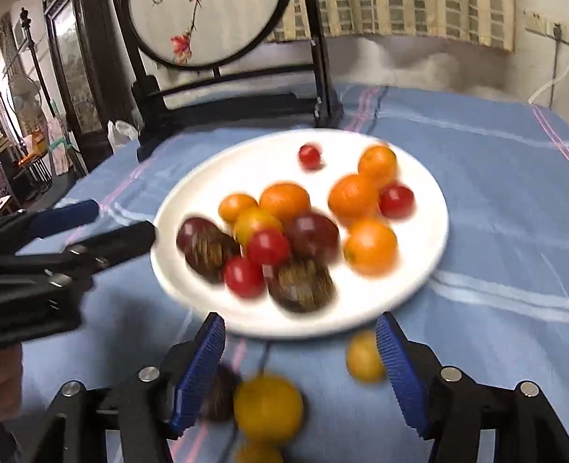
How far away does the point at (545, 222) sit from the point where this was shot in mm? The depth is 198 millimetres.
How far away does the point at (195, 132) sit from the point where this was shot in mm? The depth is 507 millimetres.
How far away does the point at (122, 339) sit from the point where this was shot in mm? The depth is 201 millimetres.
How far away does the point at (74, 212) sit from the point where this was shot in mm? The depth is 172 millimetres.
How far away does the point at (505, 108) sit from the point where this was shot in mm? The depth is 397 millimetres.
How far away does the point at (371, 161) sit from the point where this was shot in mm? The depth is 259 millimetres.
Tell me the distance from the viewpoint to the point at (190, 450). Report lengths in mm. The camera is 133 millimetres from the point at (190, 450).
The point at (122, 339) and the point at (505, 108): distance in mm? About 675 millimetres apart.
